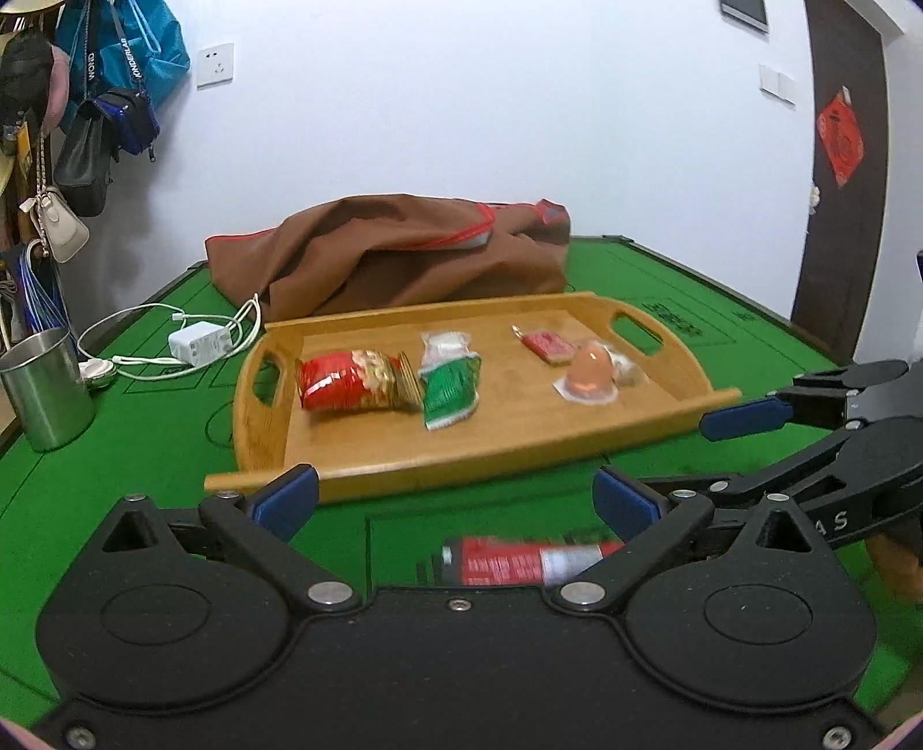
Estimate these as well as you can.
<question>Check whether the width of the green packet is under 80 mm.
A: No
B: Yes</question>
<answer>B</answer>
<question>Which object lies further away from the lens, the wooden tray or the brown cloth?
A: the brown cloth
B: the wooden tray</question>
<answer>A</answer>
